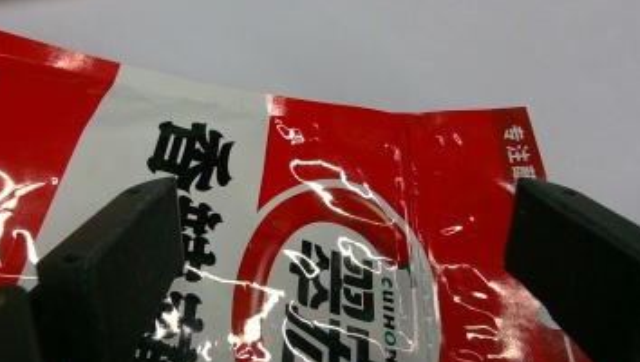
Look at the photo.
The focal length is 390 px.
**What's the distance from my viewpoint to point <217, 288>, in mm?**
Point <217, 288> sits about 115 millimetres away.

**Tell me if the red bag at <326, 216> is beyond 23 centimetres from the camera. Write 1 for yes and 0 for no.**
0

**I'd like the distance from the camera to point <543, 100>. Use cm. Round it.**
Point <543, 100> sits about 19 centimetres away.

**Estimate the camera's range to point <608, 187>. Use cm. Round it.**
18 centimetres, roughly.

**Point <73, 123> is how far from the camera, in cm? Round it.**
Approximately 12 centimetres.

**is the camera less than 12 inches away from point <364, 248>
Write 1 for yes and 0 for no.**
1

